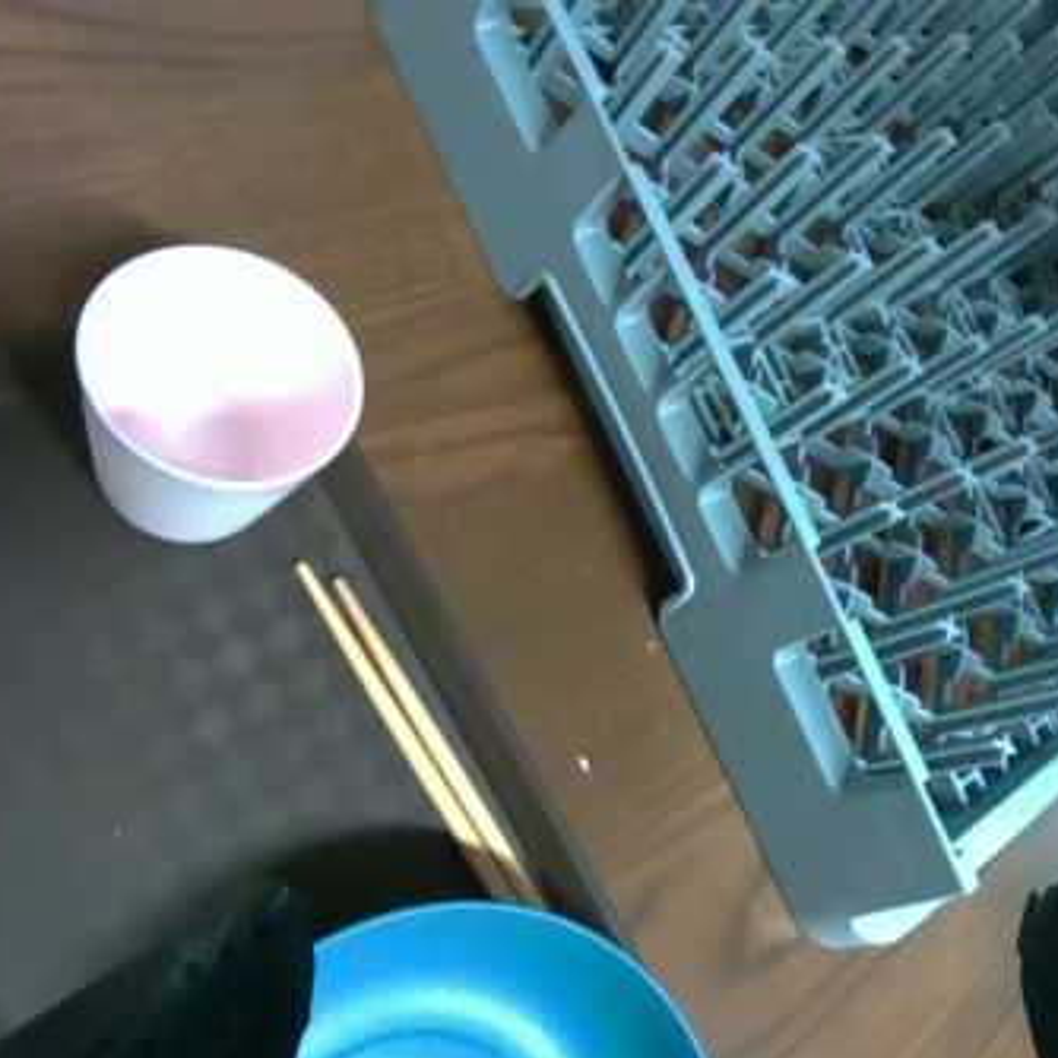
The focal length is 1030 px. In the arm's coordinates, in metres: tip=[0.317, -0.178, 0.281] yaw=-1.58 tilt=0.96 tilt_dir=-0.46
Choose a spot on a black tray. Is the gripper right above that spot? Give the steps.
Black tray: at (74, 739)
Going straight down, the gripper lands at: (186, 956)
Gap right in the picture ≈ -0.044 m
Gap up in the picture ≈ 0.064 m
Picture right, in the arm's axes = (cos(yaw), sin(yaw)) = (cos(-1.58), sin(-1.58)) = (-0.009, -1.000)
Picture up, in the arm's axes = (-sin(yaw), cos(yaw)) = (1.000, -0.009)
Move = gap right × picture right + gap up × picture up = -0.044 × (-0.009, -1.000) + 0.064 × (1.000, -0.009) = (0.064, 0.043) m
Target = tip + move = (0.317, -0.178) + (0.064, 0.043) = (0.381, -0.135) m
Length of the move = √(0.064² + 0.043²) = 0.077 m
Lined up (within 0.02 m)? 0.077 ≥ 0.02, so no
